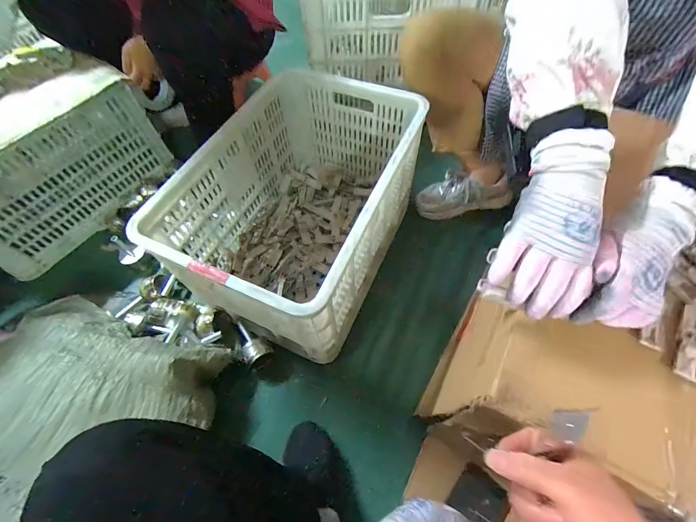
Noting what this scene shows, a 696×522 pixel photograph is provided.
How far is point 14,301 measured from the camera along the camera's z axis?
0.868m

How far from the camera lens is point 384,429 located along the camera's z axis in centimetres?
64.4

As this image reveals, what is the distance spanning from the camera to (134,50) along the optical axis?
84.3 centimetres

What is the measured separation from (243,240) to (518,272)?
25.64 inches

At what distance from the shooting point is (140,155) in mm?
913

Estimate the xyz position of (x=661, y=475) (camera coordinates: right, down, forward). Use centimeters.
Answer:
(29.1, 20.0, 30.4)

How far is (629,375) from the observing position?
36.0 cm

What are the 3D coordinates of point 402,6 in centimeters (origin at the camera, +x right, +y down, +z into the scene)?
(13.9, -64.7, 83.2)

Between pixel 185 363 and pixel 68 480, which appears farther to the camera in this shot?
pixel 185 363

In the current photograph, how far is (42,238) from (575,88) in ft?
3.767

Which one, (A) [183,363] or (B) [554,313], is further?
(A) [183,363]

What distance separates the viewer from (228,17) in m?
0.845

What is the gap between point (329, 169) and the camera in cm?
92.3

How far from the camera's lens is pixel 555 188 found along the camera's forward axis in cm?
33.7

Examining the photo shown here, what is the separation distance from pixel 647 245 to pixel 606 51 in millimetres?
202

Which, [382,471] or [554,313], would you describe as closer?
[554,313]

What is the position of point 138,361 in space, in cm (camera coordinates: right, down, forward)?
(-37.6, 18.1, 58.6)

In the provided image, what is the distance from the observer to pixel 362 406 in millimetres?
674

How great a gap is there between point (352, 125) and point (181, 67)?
45.7 cm

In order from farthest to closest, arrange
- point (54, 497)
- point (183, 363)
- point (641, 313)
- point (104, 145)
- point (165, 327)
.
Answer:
point (104, 145)
point (165, 327)
point (183, 363)
point (641, 313)
point (54, 497)

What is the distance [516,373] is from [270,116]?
715 mm

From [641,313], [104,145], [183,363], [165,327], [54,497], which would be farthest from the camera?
[104,145]

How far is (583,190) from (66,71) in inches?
47.44
